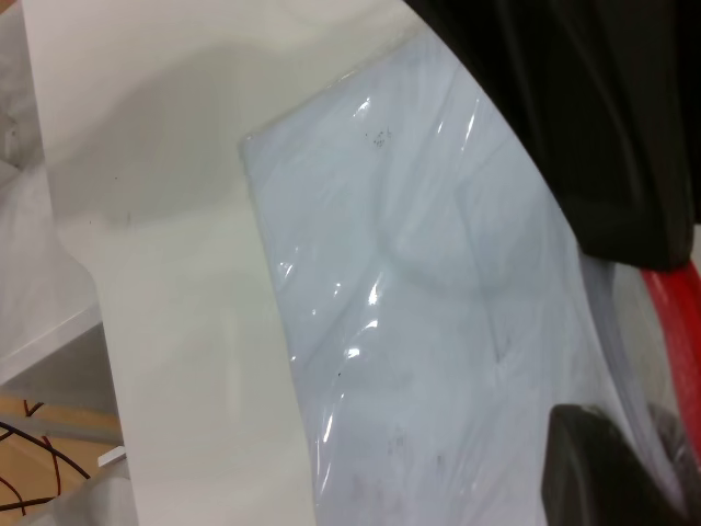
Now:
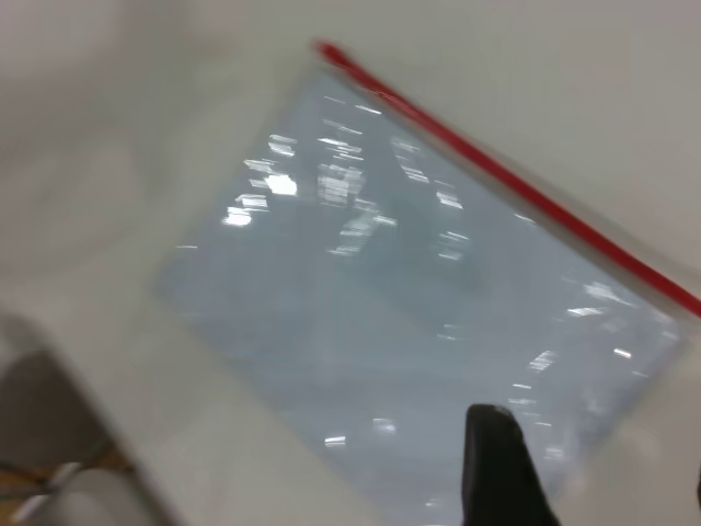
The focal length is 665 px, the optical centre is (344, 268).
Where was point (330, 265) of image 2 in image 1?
[521, 319]
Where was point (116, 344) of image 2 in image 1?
[190, 332]
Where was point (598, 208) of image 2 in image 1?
out of view
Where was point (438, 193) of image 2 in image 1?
out of view
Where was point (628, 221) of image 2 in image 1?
out of view
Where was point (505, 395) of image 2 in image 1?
out of view
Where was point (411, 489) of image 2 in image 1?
out of view
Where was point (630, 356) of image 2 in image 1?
out of view
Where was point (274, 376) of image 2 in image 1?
[381, 463]
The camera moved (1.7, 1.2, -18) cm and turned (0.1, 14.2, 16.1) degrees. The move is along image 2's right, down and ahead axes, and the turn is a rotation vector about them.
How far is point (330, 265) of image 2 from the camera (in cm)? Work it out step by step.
Same point in image 1: (521, 319)
Lens distortion: small
Without the rotation = (521, 319) rotated by (-0.1, -14.2, -16.1) degrees = (361, 292)
Parallax in x = 361 - 330 = 31 px
Pixels from centre = 361 - 344 = 17 px
Depth = (focal length * move right - pixels from centre * move ahead) / parallax = (665 * 1.7 - 17 * (-18)) / 31 = (1130.5 - (-306)) / 31 = 1436.5 / 31 = 46.3 cm
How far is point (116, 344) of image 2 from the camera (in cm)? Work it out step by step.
Same point in image 1: (190, 332)
Lens distortion: small
Without the rotation = (190, 332) rotated by (-0.1, -14.2, -16.1) degrees = (31, 407)
Parallax in x = 31 - 116 = -85 px
Pixels from centre = 31 - 344 = -313 px
Depth = (focal length * move right - pixels from centre * move ahead) / parallax = (665 * 1.7 - (-313) * (-18)) / (-85) = (1130.5 - 5634) / (-85) = -4503.5 / (-85) = 53.0 cm
